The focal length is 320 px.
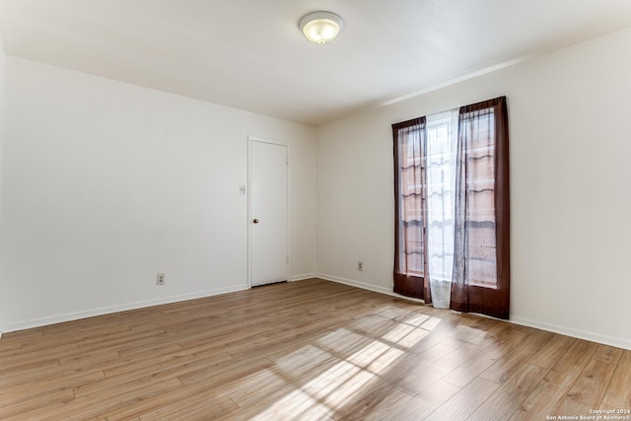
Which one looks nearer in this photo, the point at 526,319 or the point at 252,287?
the point at 526,319

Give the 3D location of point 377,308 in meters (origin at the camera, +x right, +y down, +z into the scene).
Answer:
(0.73, 1.16, 3.76)

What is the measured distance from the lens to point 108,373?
2234mm

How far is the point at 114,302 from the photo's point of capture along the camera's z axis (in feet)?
11.8

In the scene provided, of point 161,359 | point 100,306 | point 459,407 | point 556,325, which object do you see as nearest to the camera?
point 459,407

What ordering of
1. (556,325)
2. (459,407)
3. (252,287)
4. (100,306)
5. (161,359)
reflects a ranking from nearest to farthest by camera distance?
(459,407) → (161,359) → (556,325) → (100,306) → (252,287)

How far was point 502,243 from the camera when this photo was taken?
3.22 metres

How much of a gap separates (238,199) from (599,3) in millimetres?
4178

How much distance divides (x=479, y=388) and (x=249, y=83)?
3.60 metres

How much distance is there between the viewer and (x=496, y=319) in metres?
3.26

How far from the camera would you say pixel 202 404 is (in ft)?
6.12

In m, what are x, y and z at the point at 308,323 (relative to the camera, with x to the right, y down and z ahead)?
(-0.08, 1.15, 3.22)

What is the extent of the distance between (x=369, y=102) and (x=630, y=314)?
3474mm

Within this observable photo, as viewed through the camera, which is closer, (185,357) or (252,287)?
(185,357)

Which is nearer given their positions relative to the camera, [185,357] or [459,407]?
[459,407]

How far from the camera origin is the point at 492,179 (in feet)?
10.8

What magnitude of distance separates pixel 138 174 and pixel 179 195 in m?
0.54

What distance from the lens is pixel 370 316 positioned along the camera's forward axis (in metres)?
3.44

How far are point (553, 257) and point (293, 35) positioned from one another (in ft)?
10.2

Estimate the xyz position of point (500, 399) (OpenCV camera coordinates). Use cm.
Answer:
(111, 113, 189)

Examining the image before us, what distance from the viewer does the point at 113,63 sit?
126 inches

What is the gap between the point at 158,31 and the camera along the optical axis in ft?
8.63

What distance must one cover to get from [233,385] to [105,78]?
353cm
